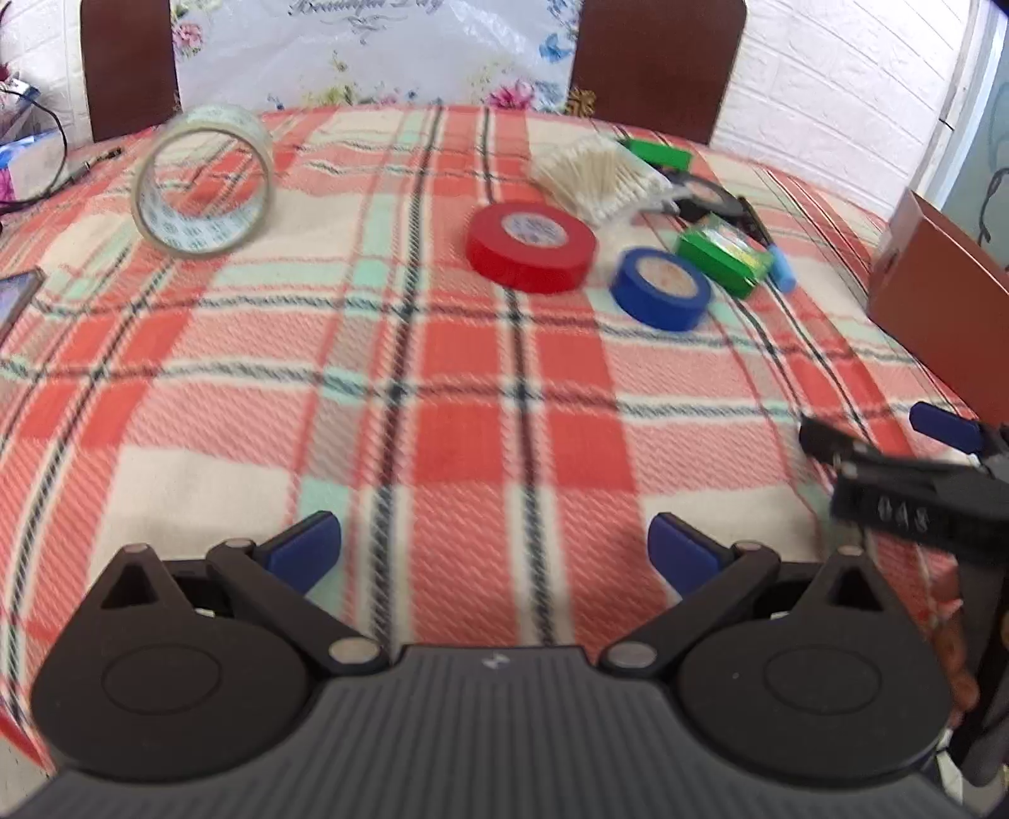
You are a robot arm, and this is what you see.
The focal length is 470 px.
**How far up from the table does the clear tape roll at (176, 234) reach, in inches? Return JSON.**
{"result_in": 3}

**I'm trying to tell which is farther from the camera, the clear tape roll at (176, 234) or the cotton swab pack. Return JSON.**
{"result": "cotton swab pack"}

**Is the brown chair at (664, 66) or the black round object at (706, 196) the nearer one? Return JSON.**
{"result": "black round object"}

